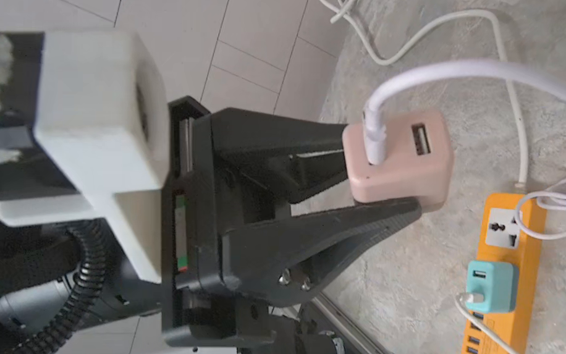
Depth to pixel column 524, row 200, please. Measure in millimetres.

That's 341 millimetres.

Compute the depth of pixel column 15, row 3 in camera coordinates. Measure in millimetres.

Estimated at 621 millimetres.

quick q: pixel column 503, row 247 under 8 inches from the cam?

no

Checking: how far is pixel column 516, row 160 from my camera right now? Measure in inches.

Its depth is about 15.2 inches.

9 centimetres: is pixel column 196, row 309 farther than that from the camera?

yes

